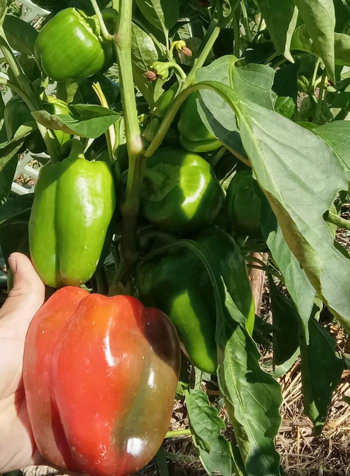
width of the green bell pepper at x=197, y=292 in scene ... 3.4 inches.
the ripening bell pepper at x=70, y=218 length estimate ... 4.2 inches.
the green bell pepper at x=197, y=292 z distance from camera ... 23.1 inches.
